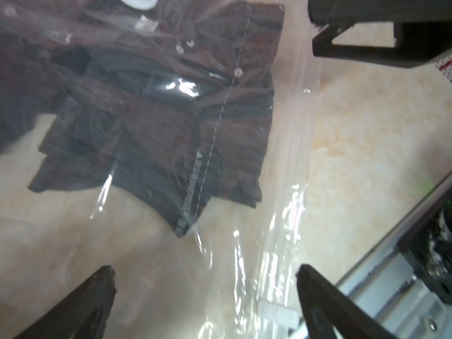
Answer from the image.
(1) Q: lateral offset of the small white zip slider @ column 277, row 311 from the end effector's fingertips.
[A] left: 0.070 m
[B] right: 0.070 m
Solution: B
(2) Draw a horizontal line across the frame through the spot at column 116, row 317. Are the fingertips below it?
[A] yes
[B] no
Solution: B
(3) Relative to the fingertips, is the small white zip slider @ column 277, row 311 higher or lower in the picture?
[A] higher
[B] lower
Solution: B
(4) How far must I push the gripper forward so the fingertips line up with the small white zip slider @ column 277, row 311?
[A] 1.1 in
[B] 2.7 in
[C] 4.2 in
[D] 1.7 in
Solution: D
